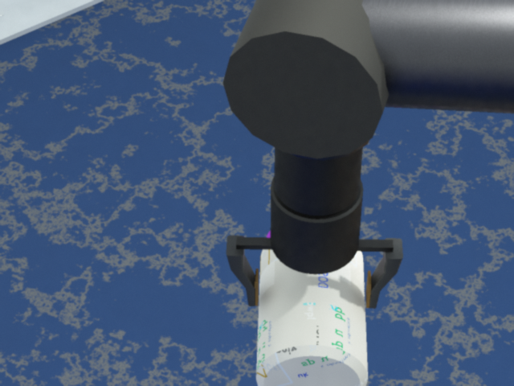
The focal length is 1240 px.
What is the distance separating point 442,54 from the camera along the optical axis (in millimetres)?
757

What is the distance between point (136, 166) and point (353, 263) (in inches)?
56.60

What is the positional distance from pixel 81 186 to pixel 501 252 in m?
0.806

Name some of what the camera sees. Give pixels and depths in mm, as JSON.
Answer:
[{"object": "jar", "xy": [311, 326], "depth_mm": 961}]

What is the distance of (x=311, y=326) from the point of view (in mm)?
960

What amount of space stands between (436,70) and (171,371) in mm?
1398

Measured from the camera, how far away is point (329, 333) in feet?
3.144

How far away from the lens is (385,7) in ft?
2.534

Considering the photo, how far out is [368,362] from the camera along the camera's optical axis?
2092 mm

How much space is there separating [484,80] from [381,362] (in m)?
1.384

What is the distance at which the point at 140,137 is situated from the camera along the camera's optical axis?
2.481 m

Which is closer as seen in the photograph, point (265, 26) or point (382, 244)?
point (265, 26)

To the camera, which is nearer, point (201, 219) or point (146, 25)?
point (201, 219)

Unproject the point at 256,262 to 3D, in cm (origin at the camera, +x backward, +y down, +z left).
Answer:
(-224.9, 12.6, 0.1)

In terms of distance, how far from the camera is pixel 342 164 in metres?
0.864

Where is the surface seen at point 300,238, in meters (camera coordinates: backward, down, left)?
(-0.914, 0.034, -0.032)

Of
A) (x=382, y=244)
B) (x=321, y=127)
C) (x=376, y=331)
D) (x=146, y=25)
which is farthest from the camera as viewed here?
(x=146, y=25)

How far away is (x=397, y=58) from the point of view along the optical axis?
766 millimetres
